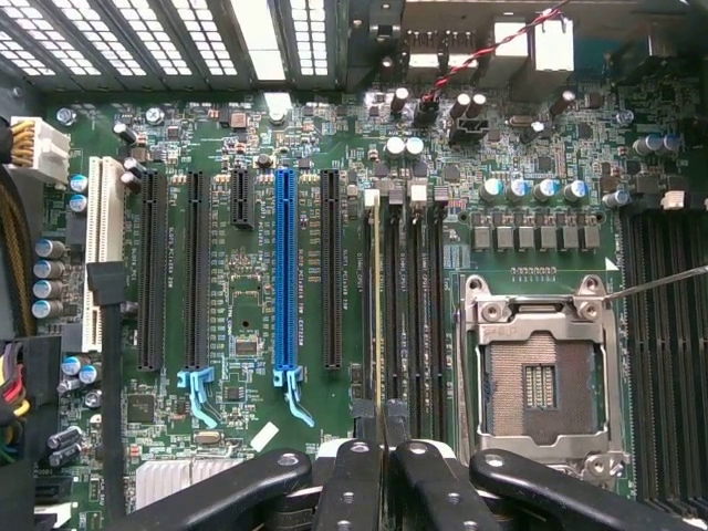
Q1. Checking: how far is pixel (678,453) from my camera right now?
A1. Depth: 20 cm.

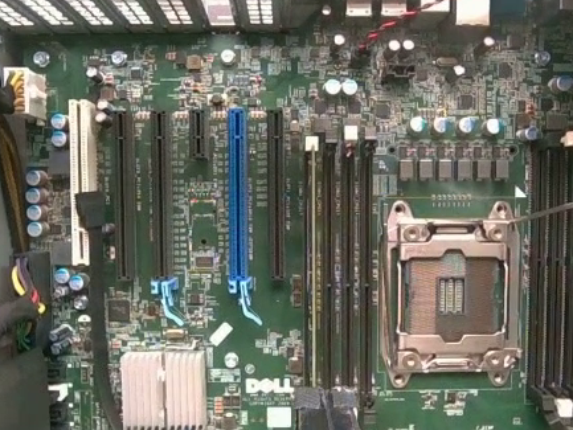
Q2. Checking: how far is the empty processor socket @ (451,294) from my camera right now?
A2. Depth: 28 cm.

